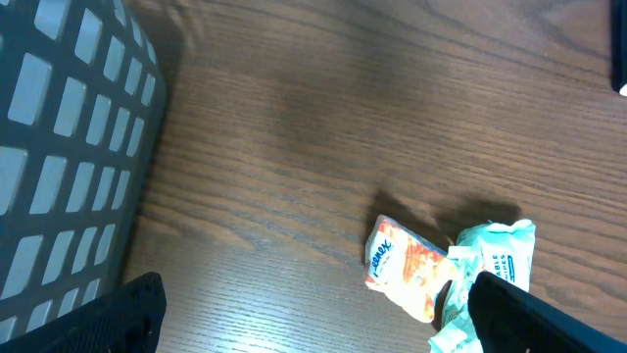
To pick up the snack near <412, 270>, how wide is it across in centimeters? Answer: About 5.7 cm.
